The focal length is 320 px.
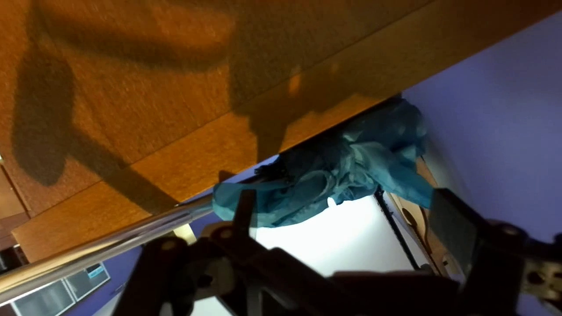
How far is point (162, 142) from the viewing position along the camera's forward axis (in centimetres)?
18.1

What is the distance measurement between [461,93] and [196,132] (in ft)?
1.60

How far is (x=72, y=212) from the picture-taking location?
0.19 metres

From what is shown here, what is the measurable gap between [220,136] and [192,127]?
17 millimetres

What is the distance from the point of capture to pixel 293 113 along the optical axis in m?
0.17

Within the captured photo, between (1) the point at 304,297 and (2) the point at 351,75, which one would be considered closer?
(1) the point at 304,297

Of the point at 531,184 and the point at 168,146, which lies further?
the point at 531,184

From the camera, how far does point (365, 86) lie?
164mm

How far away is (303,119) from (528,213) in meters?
0.52

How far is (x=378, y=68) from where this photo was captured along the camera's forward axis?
162 millimetres

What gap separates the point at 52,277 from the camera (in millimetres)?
166

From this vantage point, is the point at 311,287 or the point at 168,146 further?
the point at 168,146

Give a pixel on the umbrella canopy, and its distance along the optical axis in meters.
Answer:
[325,189], 0.199 meters

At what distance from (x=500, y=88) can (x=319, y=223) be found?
2910mm

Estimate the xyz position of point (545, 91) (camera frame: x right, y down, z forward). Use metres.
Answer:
(0.280, -0.073, 0.344)

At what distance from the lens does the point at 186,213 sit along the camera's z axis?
187 millimetres

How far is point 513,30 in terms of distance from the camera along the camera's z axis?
15.4cm

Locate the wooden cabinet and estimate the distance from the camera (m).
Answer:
(175, 96), 0.177 m

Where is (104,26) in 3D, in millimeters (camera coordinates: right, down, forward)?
(-98, -73, 177)
